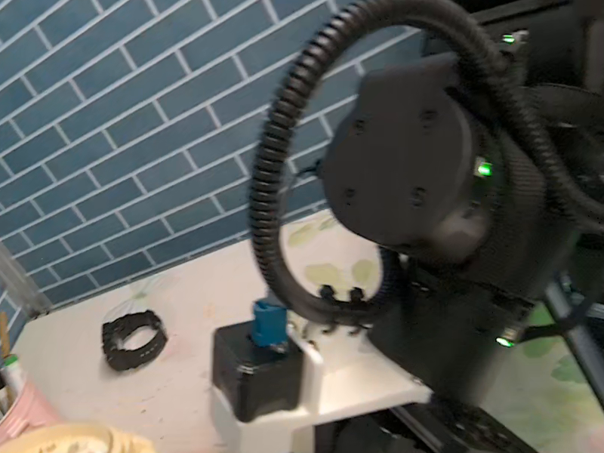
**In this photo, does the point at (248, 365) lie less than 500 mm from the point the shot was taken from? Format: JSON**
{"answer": true}

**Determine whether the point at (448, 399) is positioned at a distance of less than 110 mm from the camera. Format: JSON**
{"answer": false}

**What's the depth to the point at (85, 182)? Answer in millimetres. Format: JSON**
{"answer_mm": 733}

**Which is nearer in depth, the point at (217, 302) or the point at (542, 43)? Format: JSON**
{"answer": "point at (542, 43)"}

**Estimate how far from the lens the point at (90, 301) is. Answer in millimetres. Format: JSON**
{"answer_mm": 752}

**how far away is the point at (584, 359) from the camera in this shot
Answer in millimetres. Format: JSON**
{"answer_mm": 424}

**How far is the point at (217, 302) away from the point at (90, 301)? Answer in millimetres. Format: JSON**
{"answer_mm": 256}

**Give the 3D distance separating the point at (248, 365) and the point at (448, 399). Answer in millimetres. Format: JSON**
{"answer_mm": 101}

